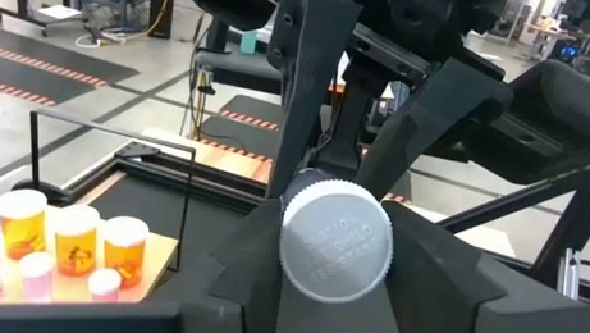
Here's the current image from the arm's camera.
From the camera's point of view, how much farther is the shelf at pixel (x=156, y=251) than point (x=252, y=292)? Report lengths in cm. Answer: 43.3 centimetres
From the camera's point of view, how much farther is point (x=141, y=176) than the cap at pixel (x=335, y=237)? Report lengths in cm. Answer: 62.0 centimetres
From the camera's point of view, how much farther is point (x=163, y=59) than point (x=47, y=228)? Report lengths in cm. Answer: 325.0 centimetres
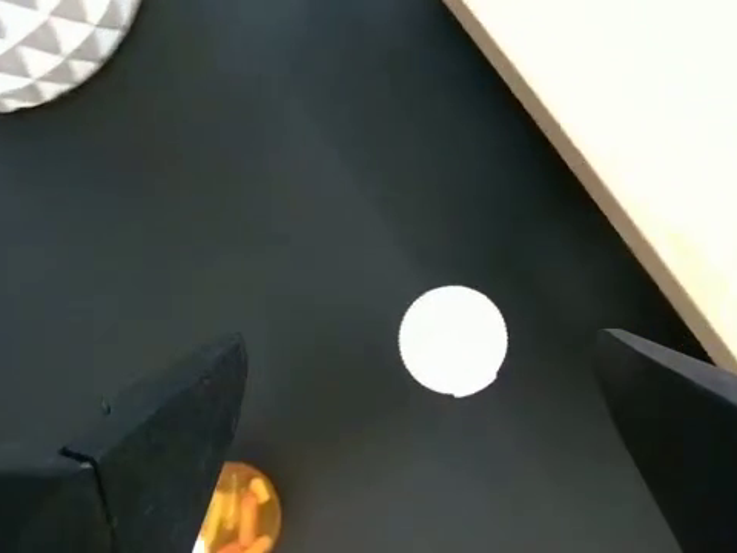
From the camera's point of view, how much farther is point (x=570, y=140) than point (x=86, y=449)? Report lengths in cm. Answer: 8.1 centimetres
From the camera's point of view, how much farther is the orange bottle at pixel (x=235, y=515) than point (x=670, y=254)? Report lengths in cm. Answer: 3.9 centimetres
